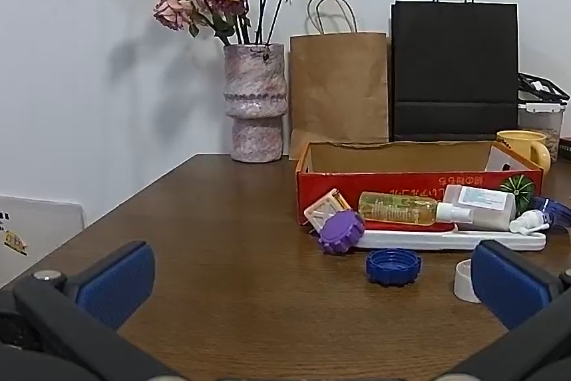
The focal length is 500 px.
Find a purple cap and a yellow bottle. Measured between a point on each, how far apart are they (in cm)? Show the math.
Purple cap: at (342, 232), depth ~ 52.8 cm
Yellow bottle: at (397, 209), depth ~ 54.0 cm
Gap across the image ~ 6.6 cm
Depth gap = 54.0 - 52.8 = 1.2 cm
Straight-line distance = sqrt(gap across the image**2 + depth gap**2) = sqrt(6.6**2 + 1.2**2) = 6.7 cm
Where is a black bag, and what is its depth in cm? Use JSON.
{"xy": [454, 71], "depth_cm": 94.6}
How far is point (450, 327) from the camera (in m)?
0.378
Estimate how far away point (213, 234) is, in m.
0.606
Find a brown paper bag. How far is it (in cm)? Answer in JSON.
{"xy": [337, 88], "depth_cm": 101.9}
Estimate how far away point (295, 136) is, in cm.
104.8
